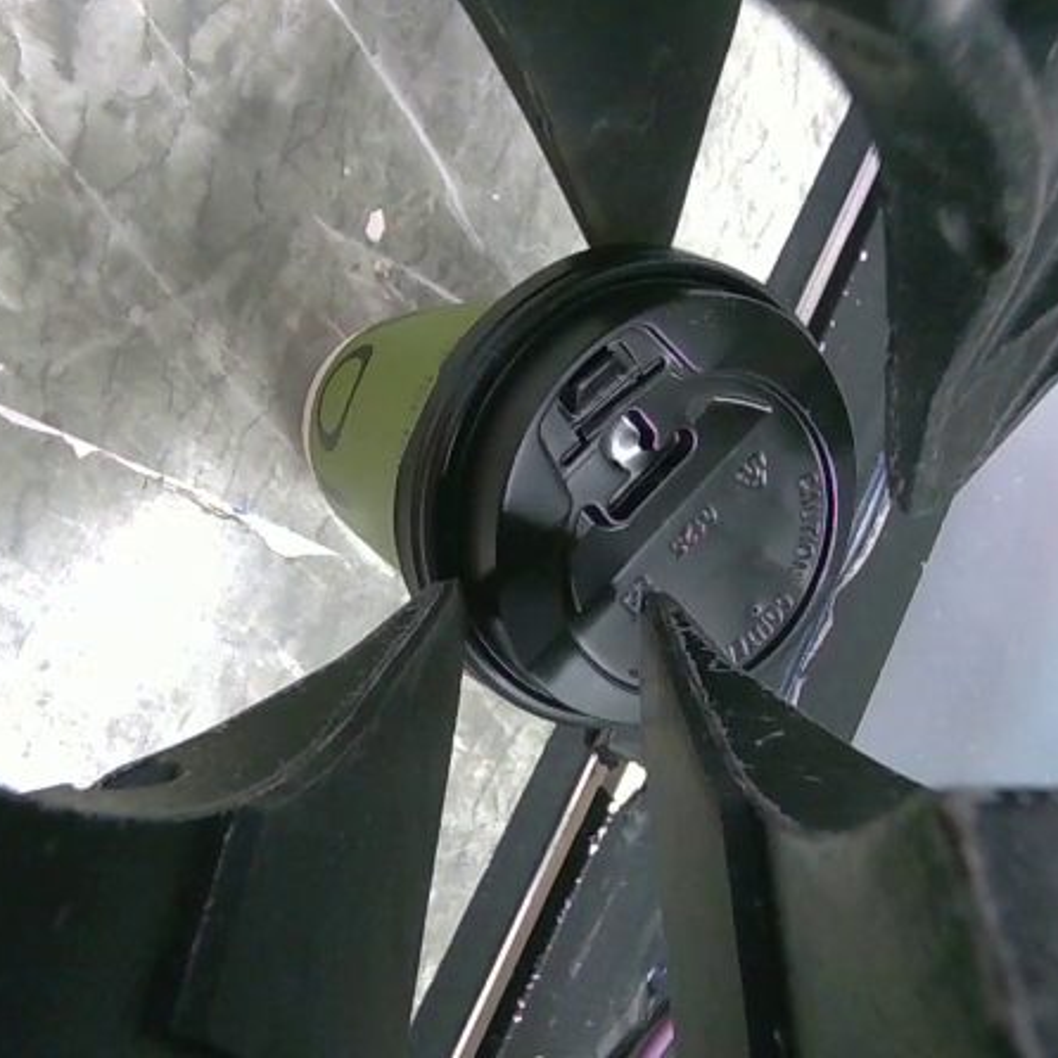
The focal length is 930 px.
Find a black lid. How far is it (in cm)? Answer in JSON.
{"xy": [634, 428], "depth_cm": 15.1}
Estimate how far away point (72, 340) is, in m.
0.212
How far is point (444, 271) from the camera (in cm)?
26.3
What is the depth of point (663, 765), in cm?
10.9
